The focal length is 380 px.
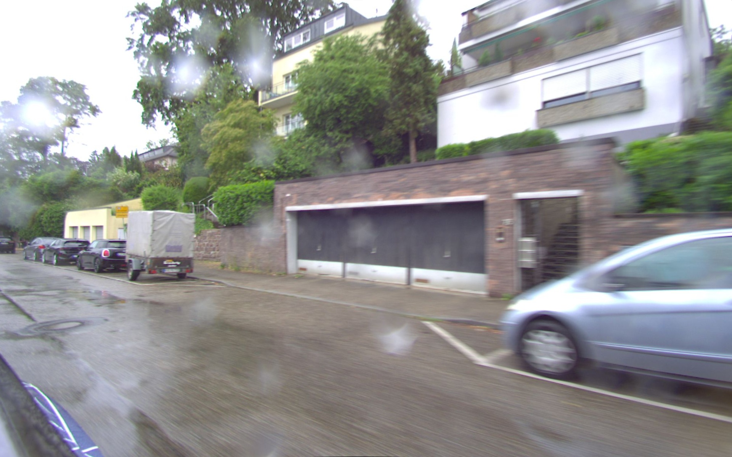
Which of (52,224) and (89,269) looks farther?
(52,224)

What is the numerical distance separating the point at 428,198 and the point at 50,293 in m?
10.8

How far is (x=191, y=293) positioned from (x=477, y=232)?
26.5 feet

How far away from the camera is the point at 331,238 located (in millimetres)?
13002

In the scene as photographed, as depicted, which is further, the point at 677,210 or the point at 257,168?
the point at 257,168

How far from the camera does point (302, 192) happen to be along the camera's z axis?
13290 millimetres

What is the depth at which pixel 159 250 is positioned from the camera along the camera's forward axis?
1246 cm

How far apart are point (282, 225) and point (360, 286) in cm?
402

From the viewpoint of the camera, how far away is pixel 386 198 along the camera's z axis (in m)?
10.9

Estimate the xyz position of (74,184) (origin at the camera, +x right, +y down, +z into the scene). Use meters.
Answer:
(-28.92, -4.17, 38.52)

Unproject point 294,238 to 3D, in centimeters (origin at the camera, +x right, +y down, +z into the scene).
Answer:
(-247, 42, 1422)

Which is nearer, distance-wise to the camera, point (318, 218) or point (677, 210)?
point (677, 210)

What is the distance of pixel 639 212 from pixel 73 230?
42.4 meters

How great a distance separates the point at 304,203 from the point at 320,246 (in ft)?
5.20

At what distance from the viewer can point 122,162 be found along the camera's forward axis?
48609mm

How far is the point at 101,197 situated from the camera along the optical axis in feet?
126

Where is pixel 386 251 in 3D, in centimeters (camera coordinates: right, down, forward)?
(79, 70, 1140)

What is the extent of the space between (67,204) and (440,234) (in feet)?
133

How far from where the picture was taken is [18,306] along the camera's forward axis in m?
8.50

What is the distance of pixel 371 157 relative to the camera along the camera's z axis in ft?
79.1

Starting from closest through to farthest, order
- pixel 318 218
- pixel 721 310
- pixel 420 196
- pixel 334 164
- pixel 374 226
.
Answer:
pixel 721 310 → pixel 420 196 → pixel 374 226 → pixel 318 218 → pixel 334 164

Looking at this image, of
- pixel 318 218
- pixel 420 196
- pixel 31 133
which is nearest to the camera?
pixel 420 196

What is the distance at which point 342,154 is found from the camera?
70.3 ft
